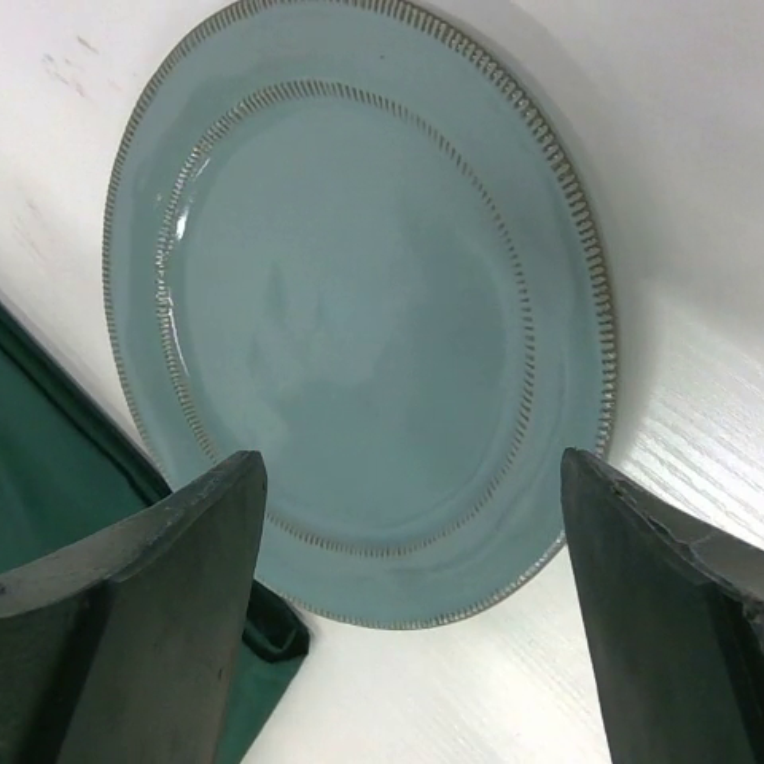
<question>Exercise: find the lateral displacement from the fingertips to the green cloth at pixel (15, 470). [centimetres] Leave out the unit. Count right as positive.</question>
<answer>-23.7</answer>
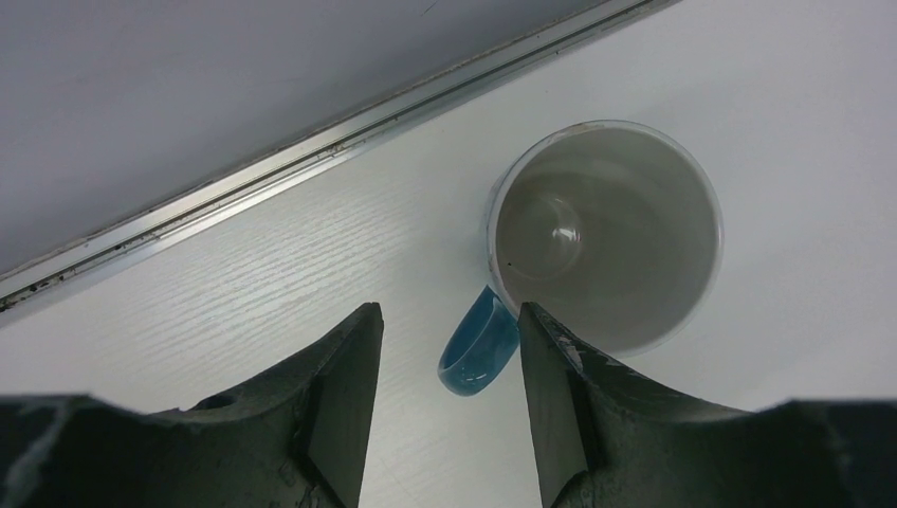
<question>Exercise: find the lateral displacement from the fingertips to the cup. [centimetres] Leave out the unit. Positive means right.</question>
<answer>+7.4</answer>
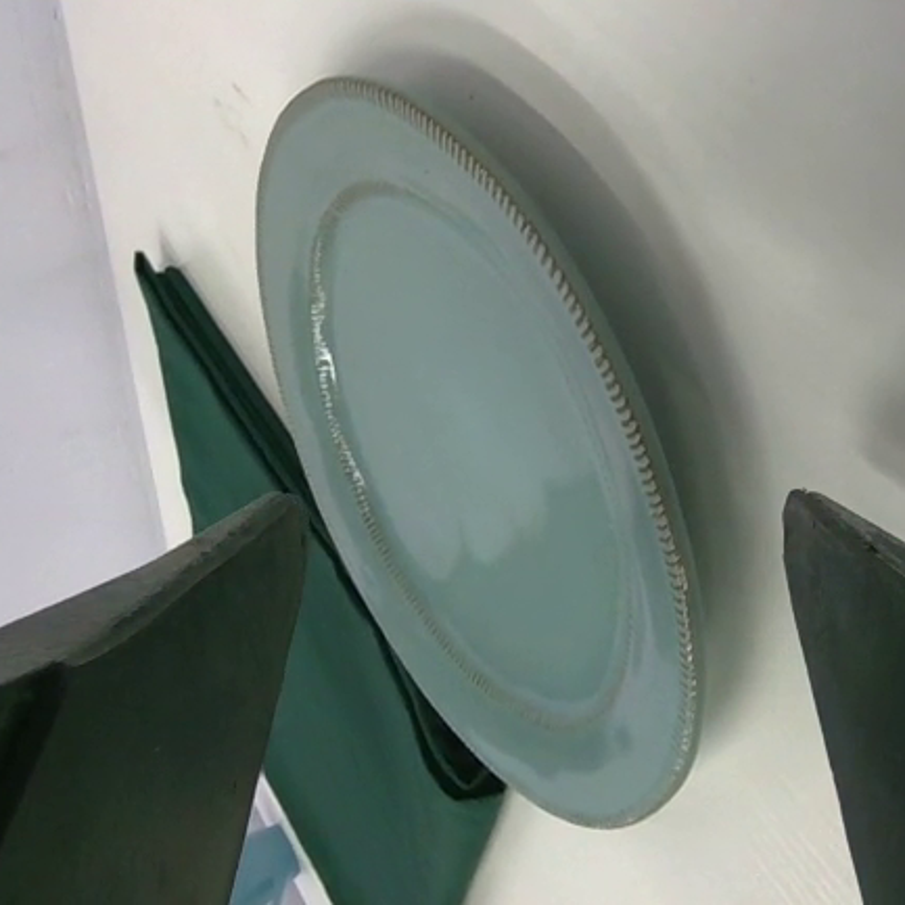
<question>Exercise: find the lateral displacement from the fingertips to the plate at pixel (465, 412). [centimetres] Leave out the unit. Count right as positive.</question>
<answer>-2.3</answer>
